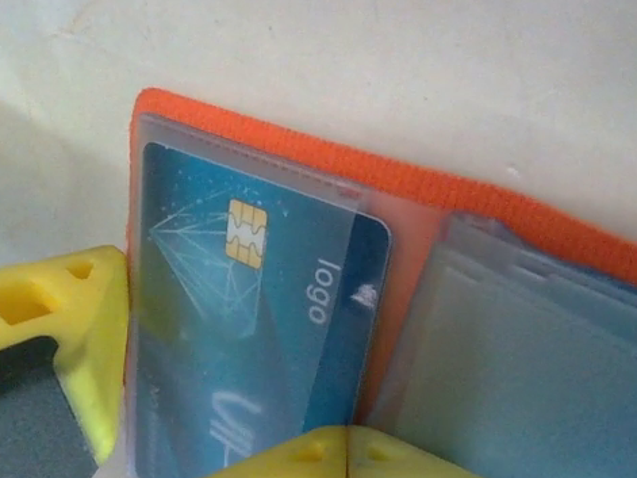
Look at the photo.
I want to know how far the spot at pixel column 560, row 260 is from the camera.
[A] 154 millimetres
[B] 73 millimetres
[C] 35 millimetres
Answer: [B] 73 millimetres
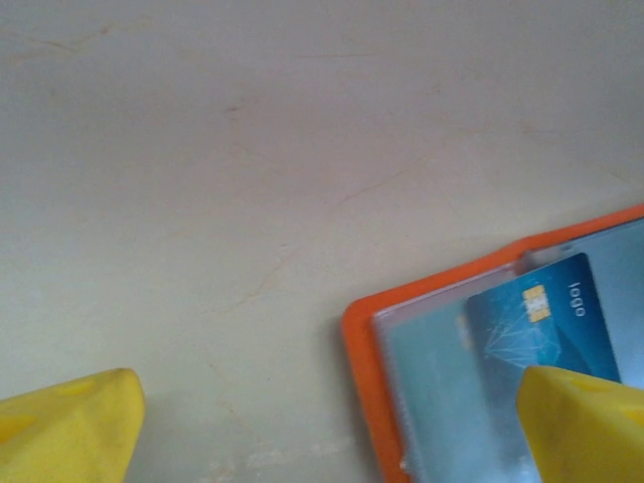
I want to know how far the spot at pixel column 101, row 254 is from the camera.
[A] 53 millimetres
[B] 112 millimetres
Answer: [B] 112 millimetres
